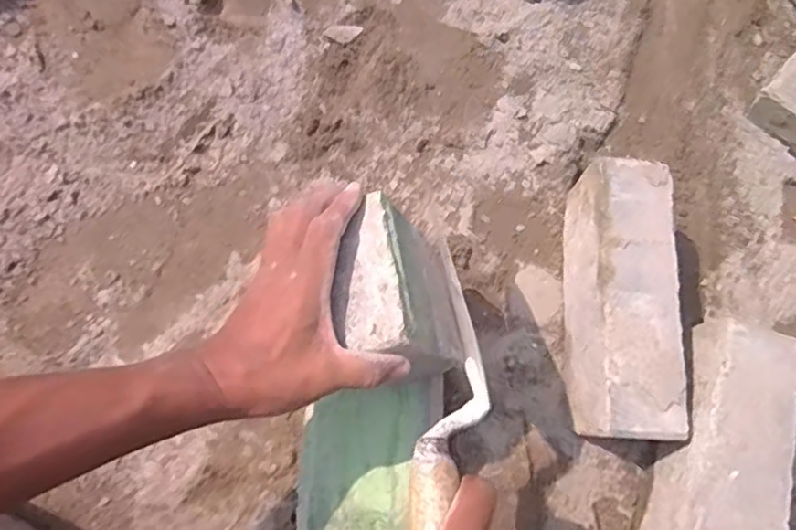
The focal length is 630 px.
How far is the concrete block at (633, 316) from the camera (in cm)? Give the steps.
Opposite edges: (616, 157), (629, 438)
True size ≈ 23.5 cm
Apparent size = √((629 - 616)² + (438 - 157)²) = 281 px
Depth = focal length × true size / apparent size = 630 × 23.5 / 281 = 52.7 cm
